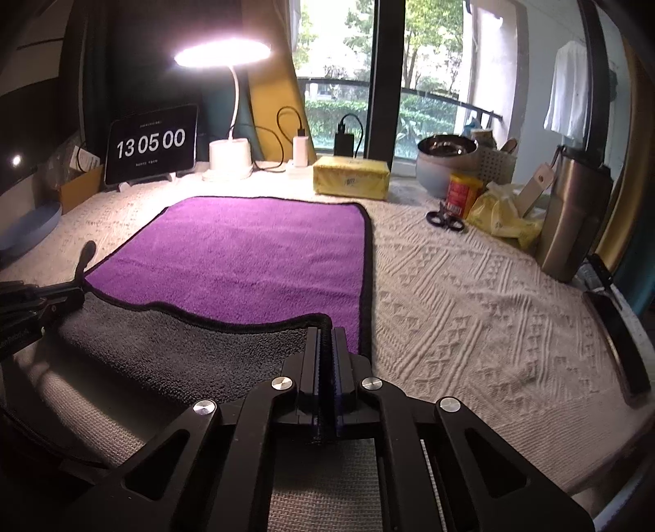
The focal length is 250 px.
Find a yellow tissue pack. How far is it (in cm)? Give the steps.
Position in the image: (351, 177)
Edge pixels: (313, 173), (389, 181)
Size in the image = √((389 − 313)² + (181 − 173)²) = 76 px
Actual size ≈ 12.0 cm
Distance = focal length × actual size ÷ size in the image = 250 × 12.0 ÷ 76 = 39.5 cm
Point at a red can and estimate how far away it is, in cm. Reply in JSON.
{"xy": [463, 194], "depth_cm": 33.6}
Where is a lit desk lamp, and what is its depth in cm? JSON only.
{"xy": [229, 158], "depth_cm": 47.3}
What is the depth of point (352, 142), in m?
0.45
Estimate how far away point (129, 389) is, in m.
0.10
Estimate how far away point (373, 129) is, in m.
0.57
